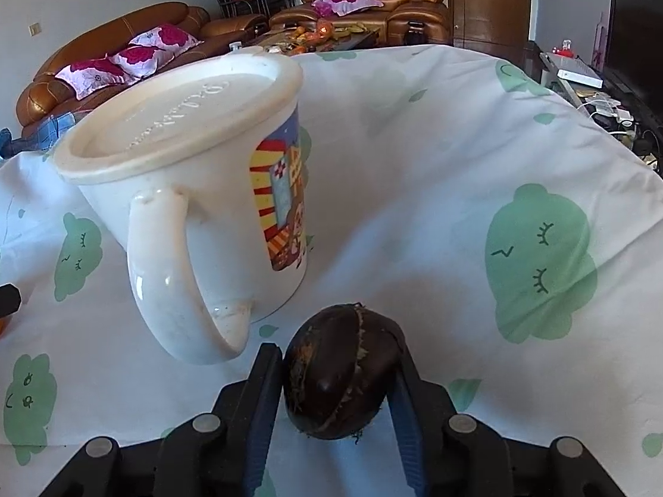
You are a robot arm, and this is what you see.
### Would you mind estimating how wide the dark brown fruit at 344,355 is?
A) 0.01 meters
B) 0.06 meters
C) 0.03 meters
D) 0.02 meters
C

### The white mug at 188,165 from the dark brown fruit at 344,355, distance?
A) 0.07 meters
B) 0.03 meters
A

